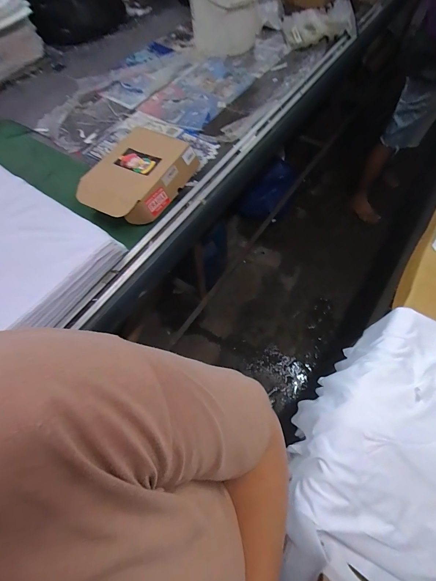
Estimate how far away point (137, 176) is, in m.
0.815
